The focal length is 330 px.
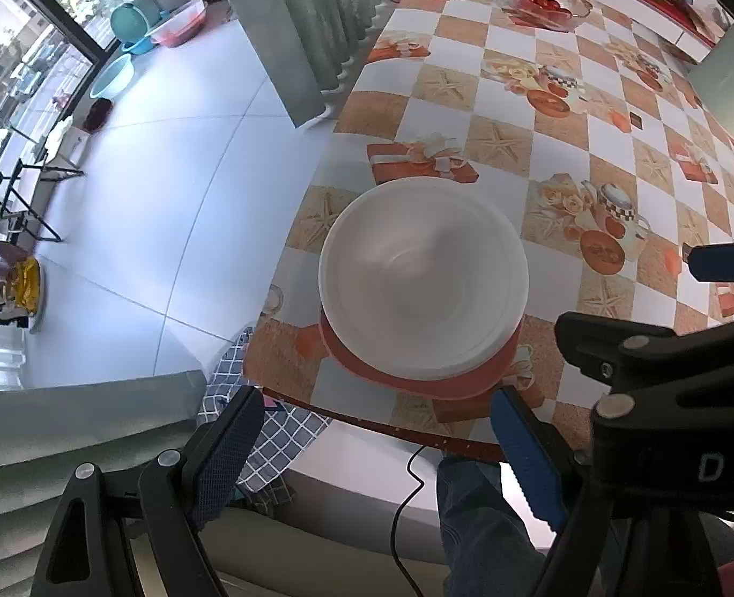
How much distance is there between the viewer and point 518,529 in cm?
32.4

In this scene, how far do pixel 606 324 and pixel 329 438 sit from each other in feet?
2.664

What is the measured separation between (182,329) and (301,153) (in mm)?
651

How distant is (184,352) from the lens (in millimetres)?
891

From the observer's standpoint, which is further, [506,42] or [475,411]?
[506,42]

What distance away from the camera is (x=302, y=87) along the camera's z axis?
789 millimetres

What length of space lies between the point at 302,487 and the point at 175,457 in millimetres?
847

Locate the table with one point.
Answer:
[562, 162]

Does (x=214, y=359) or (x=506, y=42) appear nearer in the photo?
(x=506, y=42)

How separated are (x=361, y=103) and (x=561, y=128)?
20.9 cm

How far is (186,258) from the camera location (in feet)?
3.064

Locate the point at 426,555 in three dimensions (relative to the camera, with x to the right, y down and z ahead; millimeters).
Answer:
(156, 706, 694)

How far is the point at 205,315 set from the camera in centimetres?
89.6

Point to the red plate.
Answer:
[438,384]

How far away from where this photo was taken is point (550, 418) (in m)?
0.224

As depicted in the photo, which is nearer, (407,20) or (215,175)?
(407,20)

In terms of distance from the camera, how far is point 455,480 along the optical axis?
51.6 cm

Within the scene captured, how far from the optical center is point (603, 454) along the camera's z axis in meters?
0.049

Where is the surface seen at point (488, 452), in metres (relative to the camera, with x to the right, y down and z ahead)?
(0.098, 0.126, 0.235)
